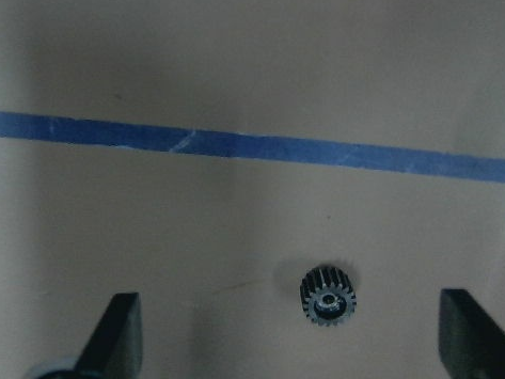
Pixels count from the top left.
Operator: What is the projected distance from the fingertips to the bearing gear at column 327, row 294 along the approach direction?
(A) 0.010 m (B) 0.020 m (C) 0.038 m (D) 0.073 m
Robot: C
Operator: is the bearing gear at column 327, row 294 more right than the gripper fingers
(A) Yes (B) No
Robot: A
